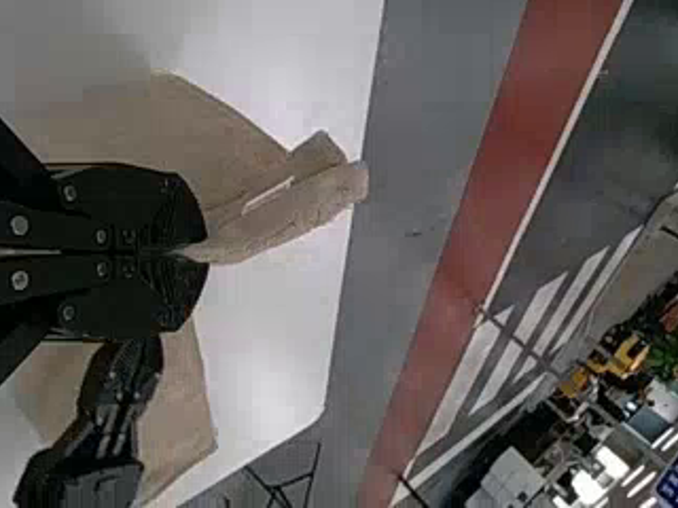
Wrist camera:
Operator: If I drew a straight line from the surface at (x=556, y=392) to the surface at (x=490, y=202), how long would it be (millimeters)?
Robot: Roughly 7422 millimeters in a straight line.
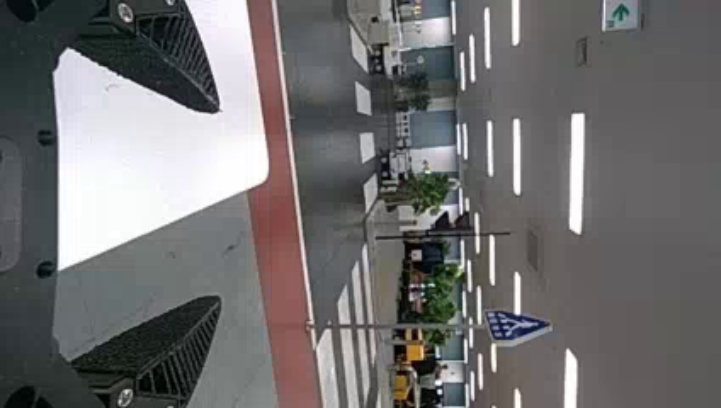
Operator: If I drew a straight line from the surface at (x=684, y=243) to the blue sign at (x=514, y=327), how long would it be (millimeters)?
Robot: Roughly 1265 millimeters in a straight line.
